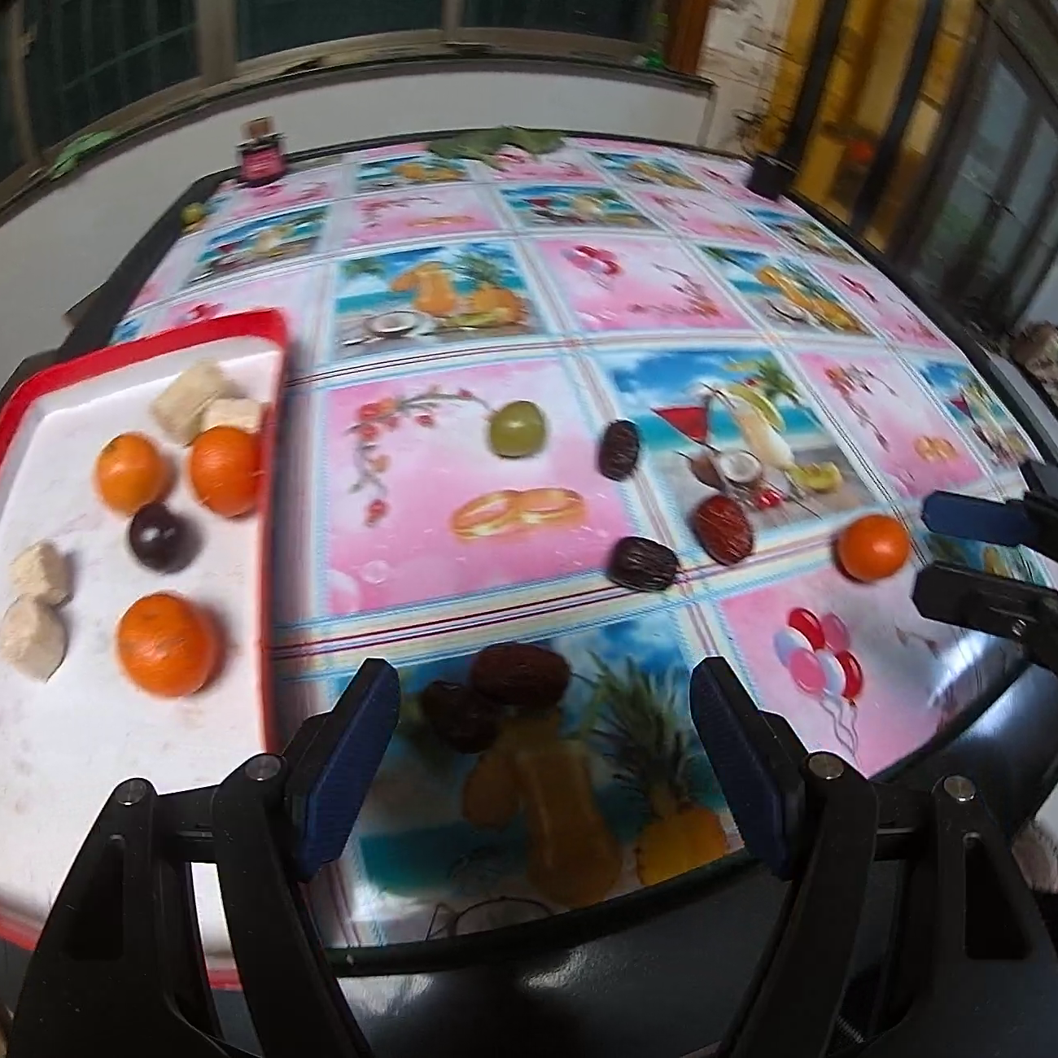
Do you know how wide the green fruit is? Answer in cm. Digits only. 2.6
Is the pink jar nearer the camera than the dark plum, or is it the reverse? dark plum
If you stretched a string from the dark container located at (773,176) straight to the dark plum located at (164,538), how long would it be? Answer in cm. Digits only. 75.0
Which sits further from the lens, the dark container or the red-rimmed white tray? dark container
